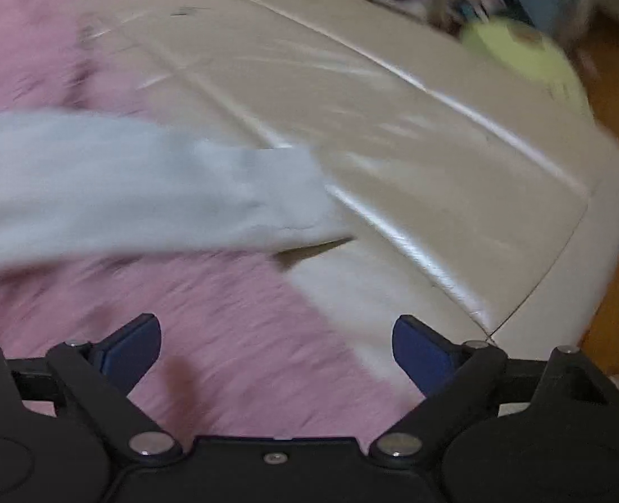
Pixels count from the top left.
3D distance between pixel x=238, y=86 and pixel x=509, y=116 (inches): 10.7
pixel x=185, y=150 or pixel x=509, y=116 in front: pixel x=185, y=150
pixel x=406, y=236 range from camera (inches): 11.3
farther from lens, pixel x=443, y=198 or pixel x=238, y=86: pixel x=238, y=86
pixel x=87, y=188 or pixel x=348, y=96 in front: pixel x=87, y=188
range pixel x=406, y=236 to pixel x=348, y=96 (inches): 6.6
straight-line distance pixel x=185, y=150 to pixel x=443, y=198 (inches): 7.6
